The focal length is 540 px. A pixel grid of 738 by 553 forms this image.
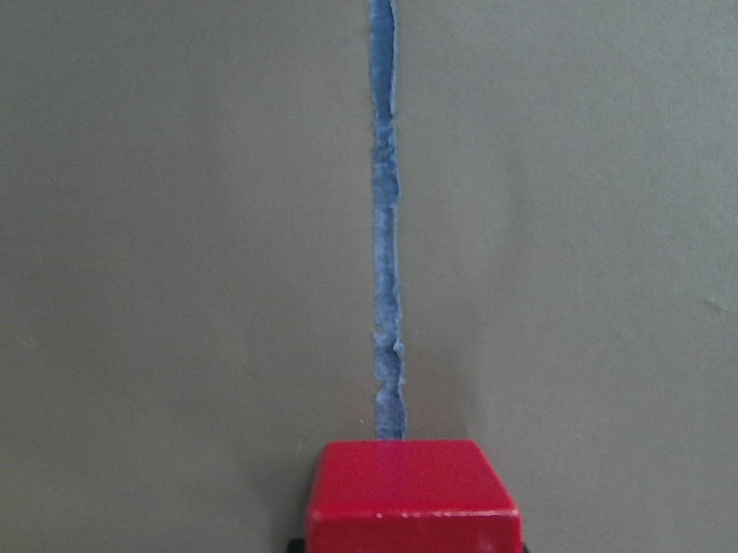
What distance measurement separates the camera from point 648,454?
17.6cm

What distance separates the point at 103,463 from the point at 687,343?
0.635 feet

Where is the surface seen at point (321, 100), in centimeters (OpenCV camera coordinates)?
(-1.6, -5.8, 17.2)

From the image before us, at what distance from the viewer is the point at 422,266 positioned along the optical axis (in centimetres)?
17.4

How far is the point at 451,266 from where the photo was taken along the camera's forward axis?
174mm

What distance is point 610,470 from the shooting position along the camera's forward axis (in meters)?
0.176

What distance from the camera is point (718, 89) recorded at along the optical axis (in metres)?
0.176

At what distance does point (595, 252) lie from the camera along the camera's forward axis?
17.5cm

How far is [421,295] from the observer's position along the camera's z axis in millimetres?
174

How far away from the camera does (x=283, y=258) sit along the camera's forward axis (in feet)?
0.566

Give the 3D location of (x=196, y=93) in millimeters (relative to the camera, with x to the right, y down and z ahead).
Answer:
(-55, -59, 172)

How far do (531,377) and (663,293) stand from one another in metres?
0.052

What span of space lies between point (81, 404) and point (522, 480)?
0.144 meters

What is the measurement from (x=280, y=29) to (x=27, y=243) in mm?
106

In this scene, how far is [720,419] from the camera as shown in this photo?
17.7cm

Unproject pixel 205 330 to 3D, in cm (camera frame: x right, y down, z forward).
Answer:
(-5.2, 1.6, 17.2)

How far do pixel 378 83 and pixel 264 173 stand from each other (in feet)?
0.154

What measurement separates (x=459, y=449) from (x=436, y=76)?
117 mm
